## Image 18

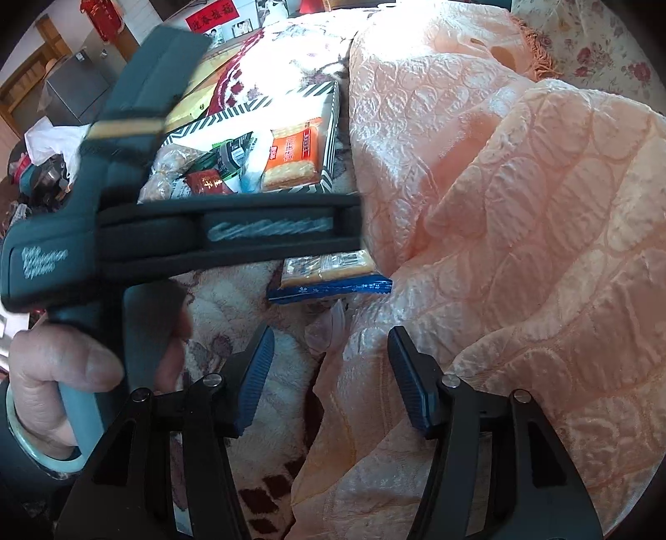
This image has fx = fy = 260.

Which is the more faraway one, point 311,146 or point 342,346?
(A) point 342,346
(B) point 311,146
B
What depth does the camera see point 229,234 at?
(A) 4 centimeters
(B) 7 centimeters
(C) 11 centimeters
B
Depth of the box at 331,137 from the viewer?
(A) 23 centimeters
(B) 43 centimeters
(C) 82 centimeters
A
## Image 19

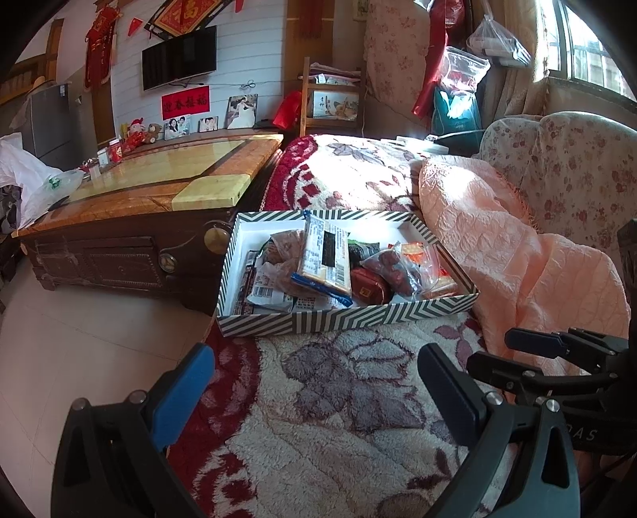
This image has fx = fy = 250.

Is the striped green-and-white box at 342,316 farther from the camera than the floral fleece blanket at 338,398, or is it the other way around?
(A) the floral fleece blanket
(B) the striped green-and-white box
B
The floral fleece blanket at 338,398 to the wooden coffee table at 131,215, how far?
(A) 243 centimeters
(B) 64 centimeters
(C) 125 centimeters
B
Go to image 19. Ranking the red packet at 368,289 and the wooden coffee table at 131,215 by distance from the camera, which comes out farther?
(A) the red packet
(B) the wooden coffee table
B
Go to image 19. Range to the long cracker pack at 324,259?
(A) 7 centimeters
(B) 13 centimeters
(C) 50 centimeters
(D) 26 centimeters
D
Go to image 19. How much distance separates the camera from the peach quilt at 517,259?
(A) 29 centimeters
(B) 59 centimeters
A
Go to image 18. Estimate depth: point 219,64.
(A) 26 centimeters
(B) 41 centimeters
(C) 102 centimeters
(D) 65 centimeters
D
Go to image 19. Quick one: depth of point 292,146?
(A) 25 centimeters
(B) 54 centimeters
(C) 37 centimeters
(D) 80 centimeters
B
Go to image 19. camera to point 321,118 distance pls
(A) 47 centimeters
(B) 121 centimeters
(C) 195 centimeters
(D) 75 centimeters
B
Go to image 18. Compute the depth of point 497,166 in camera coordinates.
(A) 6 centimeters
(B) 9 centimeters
B
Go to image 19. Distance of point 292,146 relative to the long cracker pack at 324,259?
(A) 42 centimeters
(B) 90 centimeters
A
